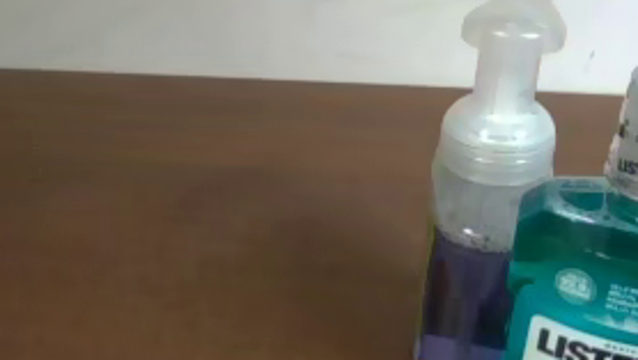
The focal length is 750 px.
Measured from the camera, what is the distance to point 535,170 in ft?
0.925

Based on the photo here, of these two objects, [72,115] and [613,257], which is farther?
[72,115]

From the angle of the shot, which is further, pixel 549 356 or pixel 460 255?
pixel 460 255

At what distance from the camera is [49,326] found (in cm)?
37.3

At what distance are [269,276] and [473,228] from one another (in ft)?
0.529

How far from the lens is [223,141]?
55.0 cm

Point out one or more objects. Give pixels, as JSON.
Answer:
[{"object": "clear pump bottle", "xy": [489, 216]}]

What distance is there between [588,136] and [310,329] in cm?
29.0

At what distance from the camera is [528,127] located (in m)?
0.275

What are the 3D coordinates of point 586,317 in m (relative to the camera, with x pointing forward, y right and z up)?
(0.230, 0.079, -0.041)

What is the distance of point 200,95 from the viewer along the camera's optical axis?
2.031 ft

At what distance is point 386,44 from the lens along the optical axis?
620 mm

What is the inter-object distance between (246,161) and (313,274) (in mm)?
134

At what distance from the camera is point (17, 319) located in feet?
1.232

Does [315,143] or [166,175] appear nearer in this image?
[166,175]

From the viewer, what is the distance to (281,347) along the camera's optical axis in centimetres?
36.4

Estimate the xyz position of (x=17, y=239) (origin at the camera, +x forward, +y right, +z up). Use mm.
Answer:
(436, -182, -36)

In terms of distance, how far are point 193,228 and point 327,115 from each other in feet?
0.579
